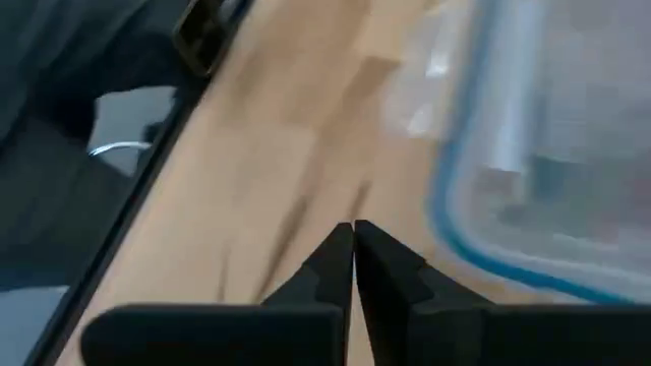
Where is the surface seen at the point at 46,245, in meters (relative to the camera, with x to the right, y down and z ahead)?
(-0.185, 0.041, 0.219)

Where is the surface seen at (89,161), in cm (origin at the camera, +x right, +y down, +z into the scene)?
(-16.9, -1.7, 23.7)

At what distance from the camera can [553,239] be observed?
0.582 feet

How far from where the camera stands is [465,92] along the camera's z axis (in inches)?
8.35

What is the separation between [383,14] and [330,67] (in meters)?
0.06

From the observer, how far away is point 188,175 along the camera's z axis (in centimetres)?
22.0

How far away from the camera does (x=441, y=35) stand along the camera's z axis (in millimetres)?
228

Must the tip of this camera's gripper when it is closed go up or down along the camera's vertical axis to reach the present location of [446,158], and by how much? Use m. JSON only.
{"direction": "up", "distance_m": 0.034}

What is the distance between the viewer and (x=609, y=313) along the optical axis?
1.39 inches

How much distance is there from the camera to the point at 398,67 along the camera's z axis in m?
0.23

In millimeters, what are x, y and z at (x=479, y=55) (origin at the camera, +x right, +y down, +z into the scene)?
(105, -86, 219)

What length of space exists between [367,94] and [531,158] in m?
0.11

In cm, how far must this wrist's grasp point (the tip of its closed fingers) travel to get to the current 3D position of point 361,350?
9.2

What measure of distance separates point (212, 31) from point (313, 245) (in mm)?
158

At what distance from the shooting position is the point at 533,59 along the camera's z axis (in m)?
0.21

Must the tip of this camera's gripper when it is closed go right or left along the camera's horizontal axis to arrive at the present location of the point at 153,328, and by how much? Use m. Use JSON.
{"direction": "left", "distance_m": 0.028}

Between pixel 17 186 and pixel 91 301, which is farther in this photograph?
pixel 17 186

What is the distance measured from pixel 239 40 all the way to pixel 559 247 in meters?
0.25

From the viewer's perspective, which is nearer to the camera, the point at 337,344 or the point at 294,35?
the point at 337,344

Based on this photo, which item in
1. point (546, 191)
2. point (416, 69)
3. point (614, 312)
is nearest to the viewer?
point (614, 312)

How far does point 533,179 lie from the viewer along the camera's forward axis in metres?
0.19

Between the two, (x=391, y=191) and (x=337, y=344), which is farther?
(x=391, y=191)

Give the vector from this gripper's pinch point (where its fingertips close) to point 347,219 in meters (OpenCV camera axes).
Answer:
(0.004, 0.002, 0.086)

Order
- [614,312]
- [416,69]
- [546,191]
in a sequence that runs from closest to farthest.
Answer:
[614,312], [546,191], [416,69]

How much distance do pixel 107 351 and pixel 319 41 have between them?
0.24 meters

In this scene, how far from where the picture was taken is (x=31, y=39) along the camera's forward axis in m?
0.29

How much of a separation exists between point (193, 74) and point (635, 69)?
285 millimetres
